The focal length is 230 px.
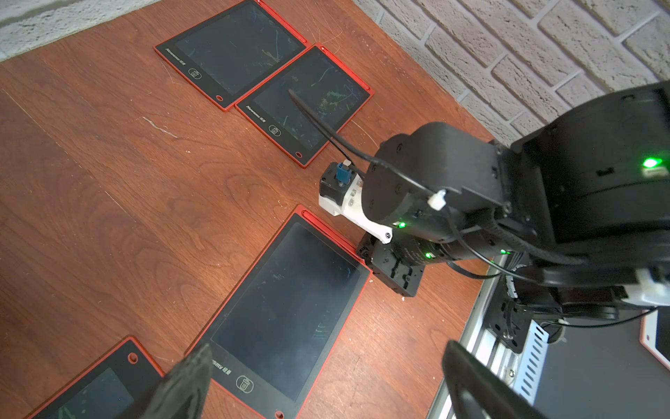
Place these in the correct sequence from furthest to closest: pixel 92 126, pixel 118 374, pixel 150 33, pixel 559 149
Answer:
pixel 150 33 > pixel 92 126 > pixel 118 374 > pixel 559 149

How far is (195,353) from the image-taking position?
0.08 metres

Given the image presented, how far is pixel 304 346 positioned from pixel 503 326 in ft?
1.02

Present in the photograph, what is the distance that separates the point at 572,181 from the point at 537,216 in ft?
0.08

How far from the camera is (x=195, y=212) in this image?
0.30 meters

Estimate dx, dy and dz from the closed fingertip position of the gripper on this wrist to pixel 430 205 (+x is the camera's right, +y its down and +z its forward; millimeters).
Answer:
(56, -56, 36)

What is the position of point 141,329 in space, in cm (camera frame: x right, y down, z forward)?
(-20.7, 11.7, 25.7)

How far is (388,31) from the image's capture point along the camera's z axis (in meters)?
0.55

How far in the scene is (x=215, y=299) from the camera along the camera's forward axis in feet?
0.93

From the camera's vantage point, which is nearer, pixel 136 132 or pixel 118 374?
pixel 118 374

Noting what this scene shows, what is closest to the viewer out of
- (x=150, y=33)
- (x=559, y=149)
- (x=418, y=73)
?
(x=559, y=149)

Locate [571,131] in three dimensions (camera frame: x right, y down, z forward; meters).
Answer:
(0.142, -0.046, 0.138)

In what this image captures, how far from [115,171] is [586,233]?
44.5 cm

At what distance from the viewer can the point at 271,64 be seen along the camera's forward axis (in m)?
0.41

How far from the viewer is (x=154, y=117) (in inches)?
12.85

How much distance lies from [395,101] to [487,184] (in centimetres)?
37.6

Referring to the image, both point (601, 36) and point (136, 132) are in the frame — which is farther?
point (601, 36)

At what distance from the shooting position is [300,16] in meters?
0.46

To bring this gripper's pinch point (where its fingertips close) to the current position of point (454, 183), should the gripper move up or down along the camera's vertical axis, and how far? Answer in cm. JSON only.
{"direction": "up", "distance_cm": 6.7}

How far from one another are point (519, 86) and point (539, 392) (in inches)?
19.97

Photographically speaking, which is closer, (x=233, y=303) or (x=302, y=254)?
(x=233, y=303)

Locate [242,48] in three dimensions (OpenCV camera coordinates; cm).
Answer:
(-14.9, -26.6, 39.9)

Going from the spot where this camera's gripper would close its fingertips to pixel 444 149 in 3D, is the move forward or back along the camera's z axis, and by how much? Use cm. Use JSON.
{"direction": "forward", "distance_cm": 3.8}

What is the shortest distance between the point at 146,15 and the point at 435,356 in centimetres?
65.3

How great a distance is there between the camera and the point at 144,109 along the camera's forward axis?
327 mm

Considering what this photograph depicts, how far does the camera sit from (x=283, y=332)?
0.29 m

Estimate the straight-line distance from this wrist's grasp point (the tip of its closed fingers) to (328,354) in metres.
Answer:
0.23
